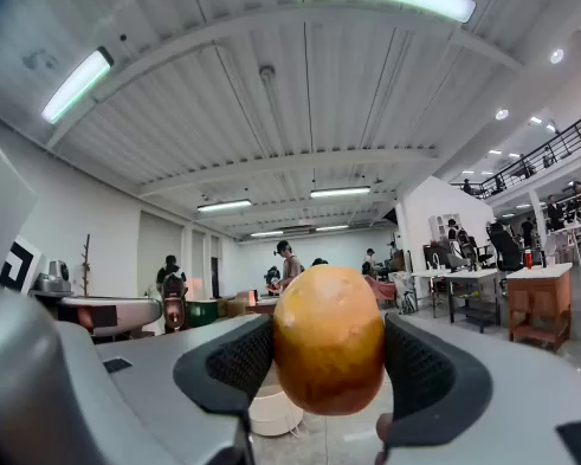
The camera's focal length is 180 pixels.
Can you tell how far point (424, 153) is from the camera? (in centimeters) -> 239.9 centimeters.
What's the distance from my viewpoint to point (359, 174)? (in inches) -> 129.9 inches.
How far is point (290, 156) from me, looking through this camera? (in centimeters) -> 260.6 centimeters.
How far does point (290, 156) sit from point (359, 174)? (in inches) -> 60.6 inches.
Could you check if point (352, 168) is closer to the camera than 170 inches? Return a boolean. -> True
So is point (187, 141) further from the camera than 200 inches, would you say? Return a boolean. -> False
